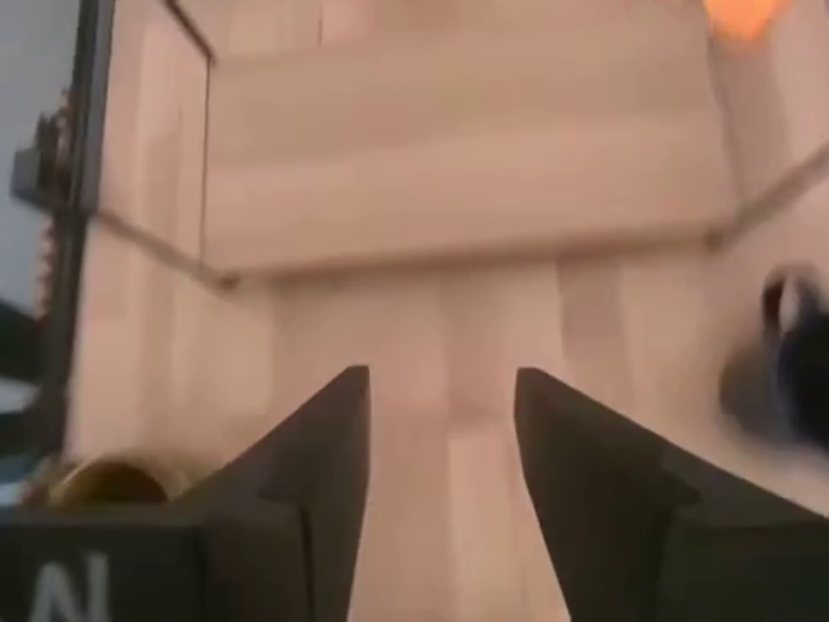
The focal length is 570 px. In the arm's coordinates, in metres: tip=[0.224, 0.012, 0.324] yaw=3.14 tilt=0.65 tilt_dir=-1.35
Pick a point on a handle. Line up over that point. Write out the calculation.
Handle: pixel (798, 275)
Spot straight below the gripper: (469, 453)
Offset right in the image ~ 0.247 m
Offset up in the image ~ 0.125 m
Image right, in the arm's axes = (cos(yaw), sin(yaw)) = (cos(3.14), sin(3.14)) = (-1.000, 0.002)
Image up, in the arm's axes = (-sin(yaw), cos(yaw)) = (-0.002, -1.000)
Move = offset right * image right + offset up * image up = 0.247 * (-1.000, 0.002) + 0.125 * (-0.002, -1.000) = (-0.247, -0.125) m
Goal = tip + move = (0.224, 0.012) + (-0.247, -0.125) = (-0.023, -0.113) m
Length of the move = sqrt((-0.247)**2 + (-0.125)**2) = 0.277 m
Already lined up (within 0.02 m)? 0.277 >= 0.02, so no
